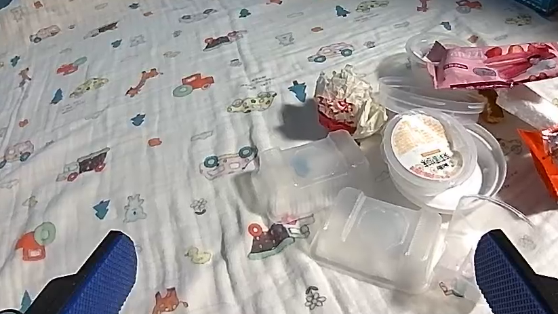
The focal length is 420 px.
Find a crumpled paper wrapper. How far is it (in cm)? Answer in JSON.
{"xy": [346, 100], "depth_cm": 32.9}
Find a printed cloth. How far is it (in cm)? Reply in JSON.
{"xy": [140, 130], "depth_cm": 38.8}
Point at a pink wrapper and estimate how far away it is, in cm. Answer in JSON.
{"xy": [495, 62], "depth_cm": 33.4}
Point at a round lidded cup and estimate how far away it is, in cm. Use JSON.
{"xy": [430, 154], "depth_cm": 28.6}
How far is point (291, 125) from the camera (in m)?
0.377
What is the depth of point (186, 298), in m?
0.252
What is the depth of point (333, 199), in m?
0.306
